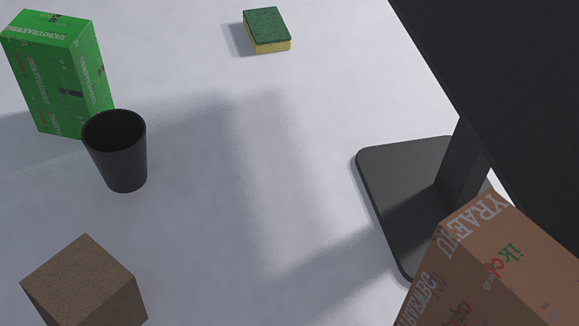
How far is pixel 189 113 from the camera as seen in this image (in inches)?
32.22

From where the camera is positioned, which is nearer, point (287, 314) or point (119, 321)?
point (119, 321)

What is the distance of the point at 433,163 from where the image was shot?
764 millimetres

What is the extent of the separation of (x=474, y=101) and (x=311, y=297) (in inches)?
11.18

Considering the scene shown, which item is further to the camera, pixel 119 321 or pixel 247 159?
pixel 247 159

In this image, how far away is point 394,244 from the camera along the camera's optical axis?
0.674 metres

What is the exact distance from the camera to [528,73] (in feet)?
1.621

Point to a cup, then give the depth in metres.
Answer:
(115,138), 0.716 metres

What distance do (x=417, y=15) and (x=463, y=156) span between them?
18.7cm

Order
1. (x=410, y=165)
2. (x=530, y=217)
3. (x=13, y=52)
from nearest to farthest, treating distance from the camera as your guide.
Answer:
(x=530, y=217) → (x=13, y=52) → (x=410, y=165)

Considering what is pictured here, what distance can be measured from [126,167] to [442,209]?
403 mm

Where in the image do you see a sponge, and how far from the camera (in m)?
(266, 30), 0.920 m

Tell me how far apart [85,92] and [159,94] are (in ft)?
0.504

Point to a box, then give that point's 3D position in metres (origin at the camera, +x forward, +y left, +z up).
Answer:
(85, 288), at (0.523, 0.194, -0.119)

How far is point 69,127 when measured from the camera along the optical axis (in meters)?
0.755

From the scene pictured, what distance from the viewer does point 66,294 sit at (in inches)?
20.40

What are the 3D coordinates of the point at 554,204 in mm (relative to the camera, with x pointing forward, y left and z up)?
(487, -234, -36)

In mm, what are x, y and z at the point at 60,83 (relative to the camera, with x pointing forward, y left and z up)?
(694, 289, 100)

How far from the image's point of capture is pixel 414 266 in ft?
2.147

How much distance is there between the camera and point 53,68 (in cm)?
67.5
